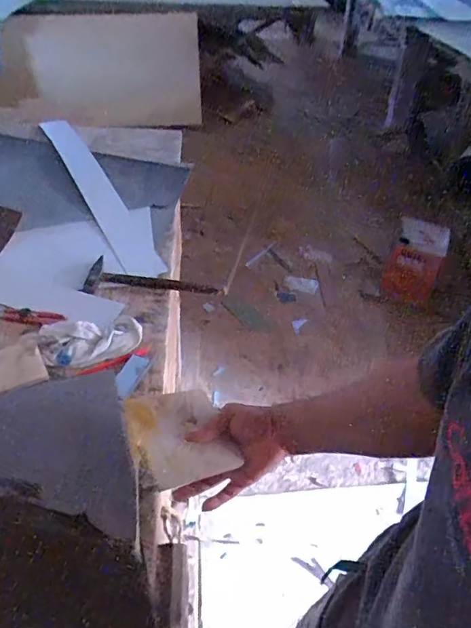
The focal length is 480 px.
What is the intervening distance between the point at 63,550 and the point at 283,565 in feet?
2.861

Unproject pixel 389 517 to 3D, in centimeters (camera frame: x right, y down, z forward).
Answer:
(44.3, 58.7, 137.8)

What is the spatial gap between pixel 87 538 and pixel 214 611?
76.3cm

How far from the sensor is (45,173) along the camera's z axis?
1.248 m

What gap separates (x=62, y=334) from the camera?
83.5 centimetres

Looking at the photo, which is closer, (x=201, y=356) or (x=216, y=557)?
(x=216, y=557)

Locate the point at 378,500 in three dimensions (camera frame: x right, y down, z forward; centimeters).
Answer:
(41.5, 54.2, 139.2)

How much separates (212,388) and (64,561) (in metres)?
1.114

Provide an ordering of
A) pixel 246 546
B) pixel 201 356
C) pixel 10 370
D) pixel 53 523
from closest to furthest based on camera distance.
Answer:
pixel 53 523 < pixel 10 370 < pixel 246 546 < pixel 201 356

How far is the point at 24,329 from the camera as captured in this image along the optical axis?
0.851 metres

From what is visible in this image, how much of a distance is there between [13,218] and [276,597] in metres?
1.154

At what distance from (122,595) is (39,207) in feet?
3.335

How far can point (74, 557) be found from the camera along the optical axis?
0.626 m

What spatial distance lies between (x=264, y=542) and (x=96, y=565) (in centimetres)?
83.8

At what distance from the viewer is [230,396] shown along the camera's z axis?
5.646 ft

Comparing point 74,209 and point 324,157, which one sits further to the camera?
point 74,209

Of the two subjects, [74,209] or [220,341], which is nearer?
[74,209]

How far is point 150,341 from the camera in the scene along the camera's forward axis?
2.839 ft

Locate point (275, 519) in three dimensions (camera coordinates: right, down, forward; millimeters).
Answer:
(115, 595, 1389)

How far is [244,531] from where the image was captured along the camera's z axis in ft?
4.500

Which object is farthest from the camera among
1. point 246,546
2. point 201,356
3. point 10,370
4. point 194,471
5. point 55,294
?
point 201,356

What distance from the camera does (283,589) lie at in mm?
1279

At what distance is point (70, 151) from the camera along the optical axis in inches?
47.83
